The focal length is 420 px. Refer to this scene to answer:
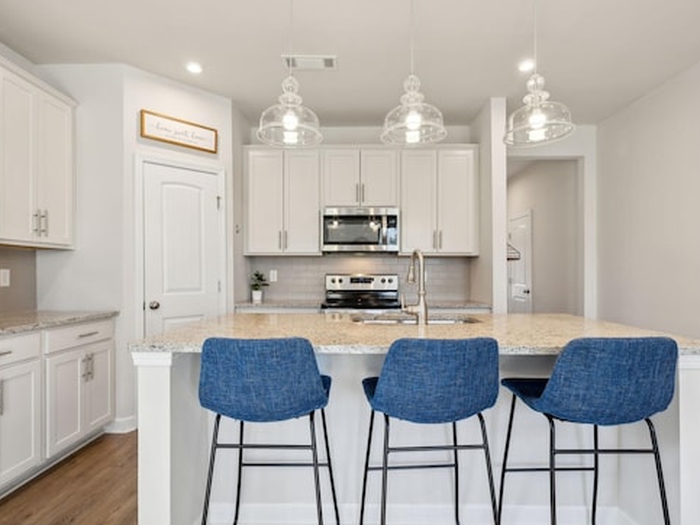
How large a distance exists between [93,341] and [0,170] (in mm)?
1163

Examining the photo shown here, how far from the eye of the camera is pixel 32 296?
3020 mm

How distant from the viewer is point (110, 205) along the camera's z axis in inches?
121

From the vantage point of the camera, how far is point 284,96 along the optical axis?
6.73 feet

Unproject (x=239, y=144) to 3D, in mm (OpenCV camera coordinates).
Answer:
(-1037, -1100, 3992)

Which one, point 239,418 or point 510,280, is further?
point 510,280

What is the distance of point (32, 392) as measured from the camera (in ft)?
7.37

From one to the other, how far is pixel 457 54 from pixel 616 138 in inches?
82.6

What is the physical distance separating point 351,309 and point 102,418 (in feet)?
7.11

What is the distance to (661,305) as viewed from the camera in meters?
3.50

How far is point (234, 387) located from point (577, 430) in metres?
1.55

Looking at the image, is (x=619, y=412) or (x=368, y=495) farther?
(x=368, y=495)

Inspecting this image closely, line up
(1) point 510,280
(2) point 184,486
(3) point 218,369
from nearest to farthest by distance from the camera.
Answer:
(3) point 218,369
(2) point 184,486
(1) point 510,280

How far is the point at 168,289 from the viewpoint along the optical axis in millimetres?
3257

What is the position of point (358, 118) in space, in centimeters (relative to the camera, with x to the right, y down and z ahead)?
(8, -140, 419)

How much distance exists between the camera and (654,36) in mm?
2834

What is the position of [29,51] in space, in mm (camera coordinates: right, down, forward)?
(-2232, -1463, 2949)

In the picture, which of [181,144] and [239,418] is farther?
[181,144]

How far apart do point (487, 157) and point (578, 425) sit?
253 cm

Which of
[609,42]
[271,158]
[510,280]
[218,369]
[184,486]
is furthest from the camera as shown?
[510,280]

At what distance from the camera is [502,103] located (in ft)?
12.3

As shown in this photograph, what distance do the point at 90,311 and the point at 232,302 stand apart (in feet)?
3.57

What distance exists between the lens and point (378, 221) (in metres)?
4.05
